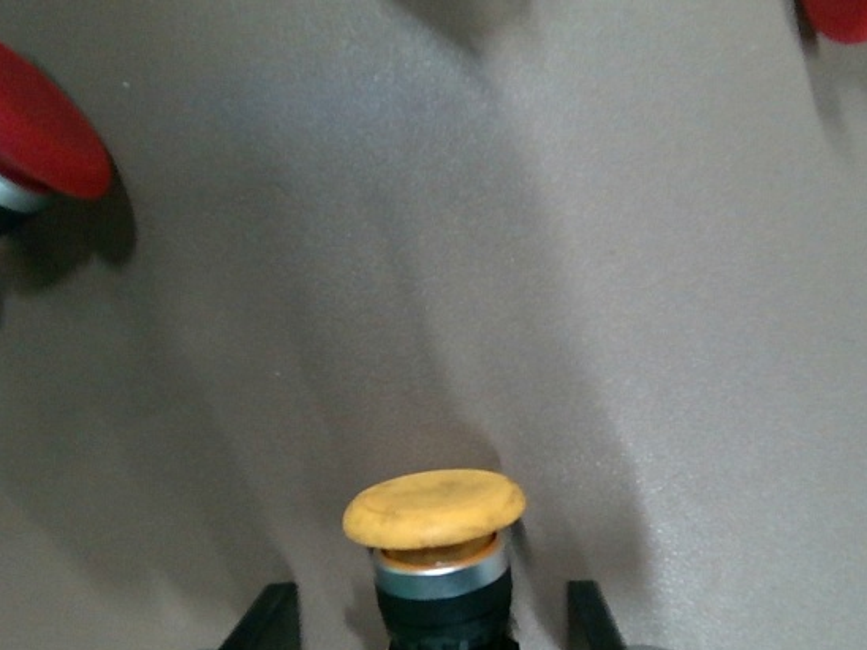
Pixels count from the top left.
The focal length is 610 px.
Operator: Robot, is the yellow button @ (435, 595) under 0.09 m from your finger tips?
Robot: Yep.
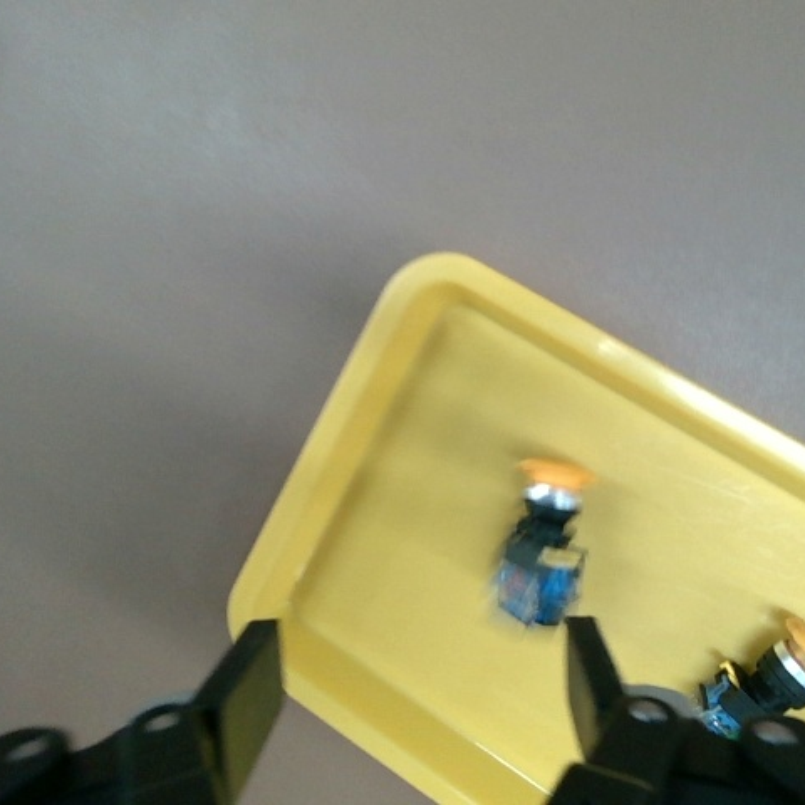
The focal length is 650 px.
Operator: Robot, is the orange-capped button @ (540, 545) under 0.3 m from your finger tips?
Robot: Yep.
